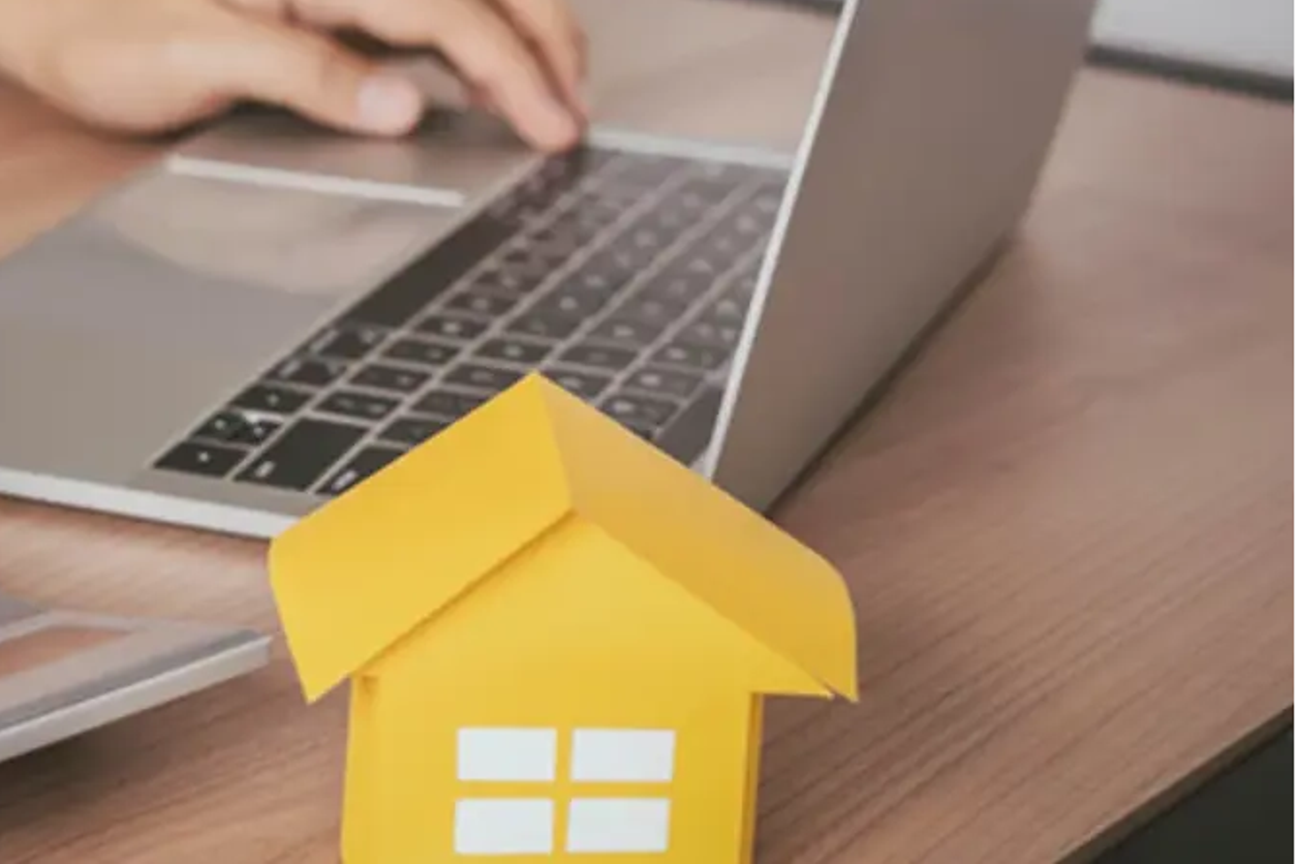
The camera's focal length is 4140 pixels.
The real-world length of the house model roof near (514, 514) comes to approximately 11.1 centimeters.
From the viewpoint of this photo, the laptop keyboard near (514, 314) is 111.9 centimeters away.
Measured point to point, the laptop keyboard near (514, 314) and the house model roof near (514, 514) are 31.3 centimeters apart.
